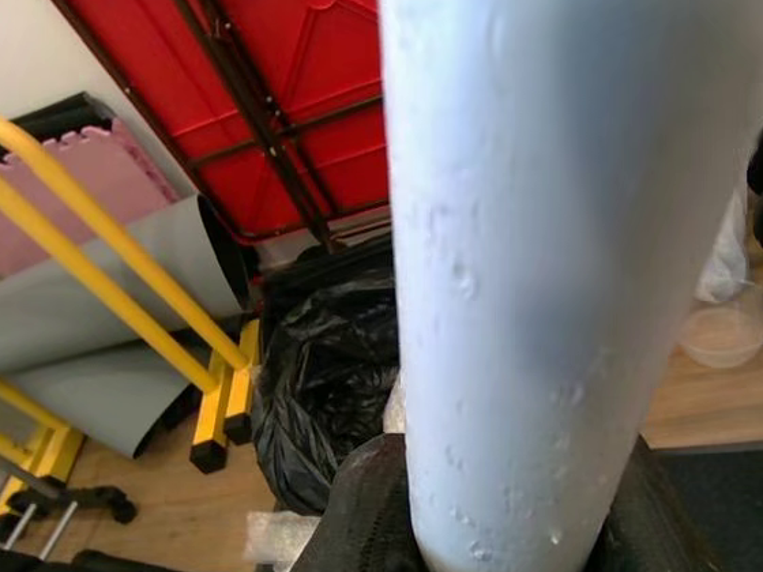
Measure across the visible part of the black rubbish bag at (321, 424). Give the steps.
Actual size ≈ 37.2 cm
Opposite edges: (312, 513), (338, 269)
Size in pixels = √((338 − 312)² + (513 − 269)²) = 245 px
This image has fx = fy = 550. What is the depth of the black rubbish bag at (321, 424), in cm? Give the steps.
Distance from the camera = focal length × actual size ÷ size in pixels = 550 × 37.2 ÷ 245 = 83.5 cm
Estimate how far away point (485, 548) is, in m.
0.062
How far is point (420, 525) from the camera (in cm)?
6.5
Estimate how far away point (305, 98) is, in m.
0.968
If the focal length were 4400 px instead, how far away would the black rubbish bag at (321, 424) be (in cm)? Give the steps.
Distance from the camera = focal length × actual size ÷ size in pixels = 4400 × 37.2 ÷ 245 = 668.1 cm
